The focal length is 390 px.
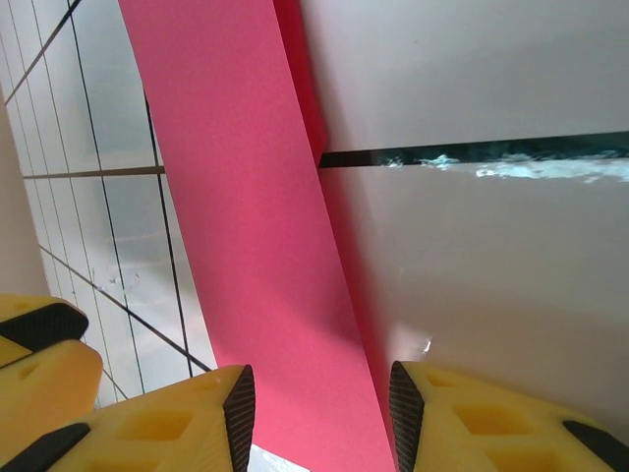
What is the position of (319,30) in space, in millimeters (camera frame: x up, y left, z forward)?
(52, -1, 97)

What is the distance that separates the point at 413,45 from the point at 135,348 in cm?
29.0

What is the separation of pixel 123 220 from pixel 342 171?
0.643ft

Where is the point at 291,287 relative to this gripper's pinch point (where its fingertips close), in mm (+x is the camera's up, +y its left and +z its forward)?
(20, 9, 25)

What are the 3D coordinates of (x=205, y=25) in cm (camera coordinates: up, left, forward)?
(6.7, 3.4, 12.0)

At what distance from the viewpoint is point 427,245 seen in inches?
3.43

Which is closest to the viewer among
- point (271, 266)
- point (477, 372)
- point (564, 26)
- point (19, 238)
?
point (564, 26)

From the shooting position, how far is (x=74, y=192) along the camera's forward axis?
1.097 feet

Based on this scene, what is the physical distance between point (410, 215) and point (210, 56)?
0.270ft

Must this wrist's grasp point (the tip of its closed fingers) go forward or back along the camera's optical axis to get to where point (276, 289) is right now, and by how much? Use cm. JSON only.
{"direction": "forward", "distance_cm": 3.0}

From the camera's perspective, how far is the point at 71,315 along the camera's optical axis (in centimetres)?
14.4

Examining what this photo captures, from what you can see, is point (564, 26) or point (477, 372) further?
point (477, 372)

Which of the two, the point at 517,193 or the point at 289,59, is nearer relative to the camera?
the point at 517,193

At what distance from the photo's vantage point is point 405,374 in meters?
0.081

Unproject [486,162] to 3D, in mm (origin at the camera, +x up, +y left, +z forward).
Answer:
(15, -33, 74)

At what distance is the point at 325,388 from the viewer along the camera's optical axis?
0.120 meters

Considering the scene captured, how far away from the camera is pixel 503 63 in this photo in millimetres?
68

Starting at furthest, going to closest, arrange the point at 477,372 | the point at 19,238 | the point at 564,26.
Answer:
the point at 19,238
the point at 477,372
the point at 564,26

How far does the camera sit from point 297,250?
0.112m

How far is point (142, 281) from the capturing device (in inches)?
9.57

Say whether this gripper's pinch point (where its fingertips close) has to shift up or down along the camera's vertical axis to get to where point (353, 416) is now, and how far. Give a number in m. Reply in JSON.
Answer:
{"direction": "down", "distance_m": 0.019}

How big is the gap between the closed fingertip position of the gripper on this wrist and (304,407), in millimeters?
47

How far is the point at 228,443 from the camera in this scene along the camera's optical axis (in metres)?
0.070

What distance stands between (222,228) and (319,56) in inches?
2.64

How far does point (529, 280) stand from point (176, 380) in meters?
0.220

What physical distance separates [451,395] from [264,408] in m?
0.100

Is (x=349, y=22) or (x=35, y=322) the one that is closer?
(x=349, y=22)
